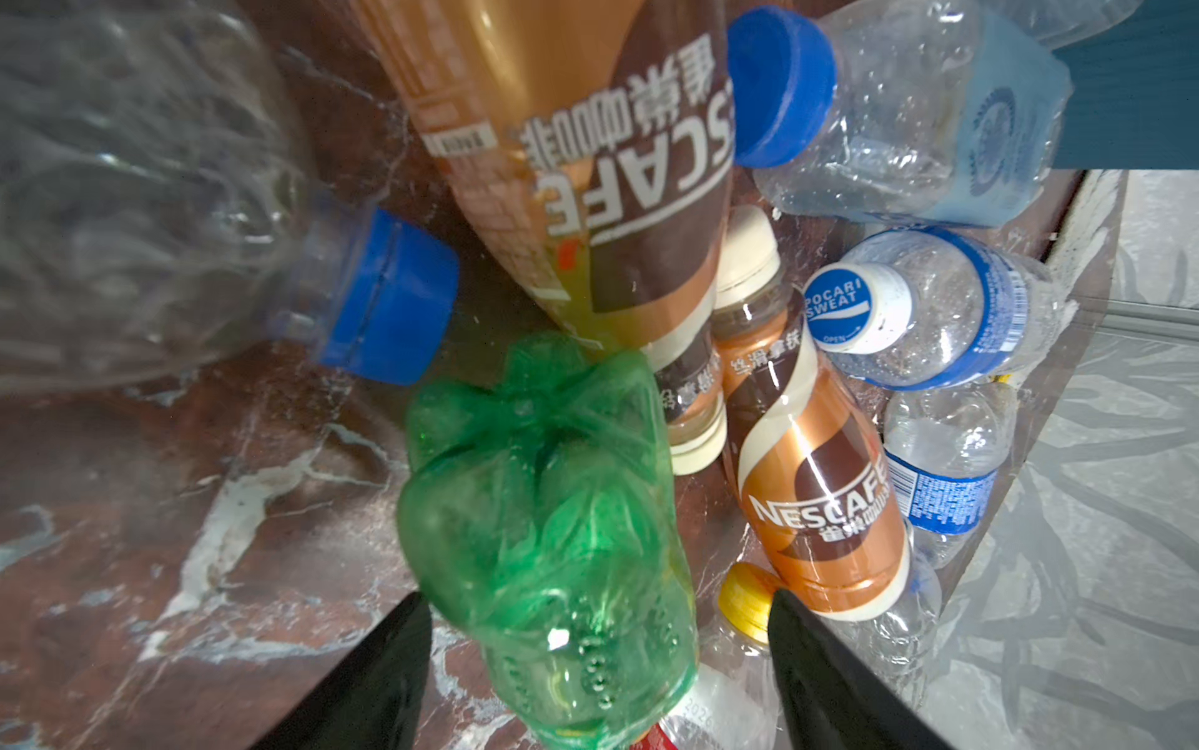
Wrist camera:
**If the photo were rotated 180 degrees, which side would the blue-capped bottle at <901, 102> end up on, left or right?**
left

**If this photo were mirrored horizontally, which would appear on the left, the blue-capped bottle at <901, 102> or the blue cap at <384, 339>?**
the blue-capped bottle

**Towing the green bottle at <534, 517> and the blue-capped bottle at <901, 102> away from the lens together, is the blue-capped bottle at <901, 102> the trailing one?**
no

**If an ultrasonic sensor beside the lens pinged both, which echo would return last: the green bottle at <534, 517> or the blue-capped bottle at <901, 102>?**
the blue-capped bottle

